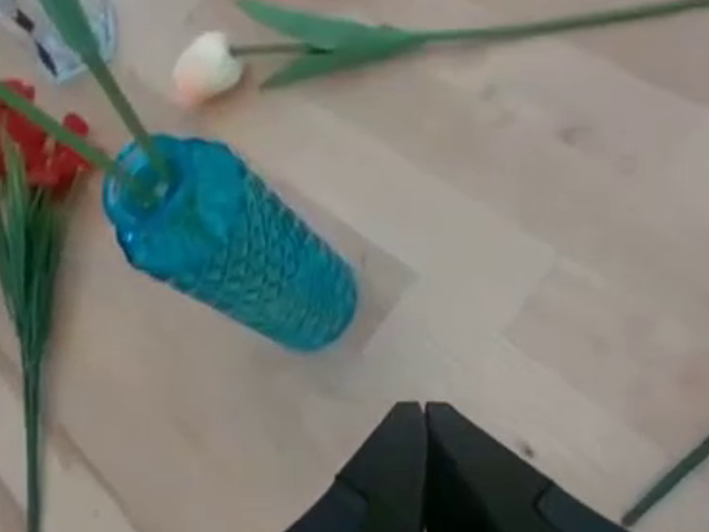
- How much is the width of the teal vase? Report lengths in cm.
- 4.9 centimetres.
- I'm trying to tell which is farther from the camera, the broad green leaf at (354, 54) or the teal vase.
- The broad green leaf.
